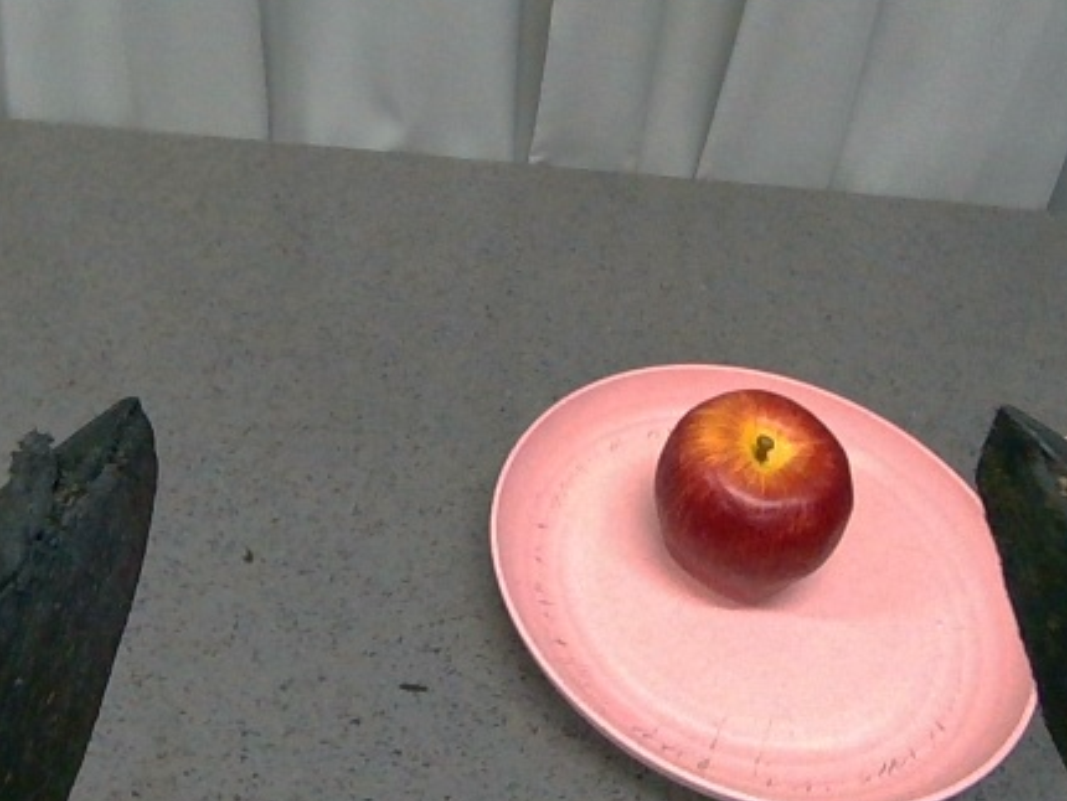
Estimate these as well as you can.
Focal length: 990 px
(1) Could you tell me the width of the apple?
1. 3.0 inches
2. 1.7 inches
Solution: 1
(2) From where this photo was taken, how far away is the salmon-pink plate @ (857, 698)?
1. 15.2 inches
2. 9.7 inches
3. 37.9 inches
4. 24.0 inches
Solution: 1
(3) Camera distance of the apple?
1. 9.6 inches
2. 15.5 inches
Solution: 2
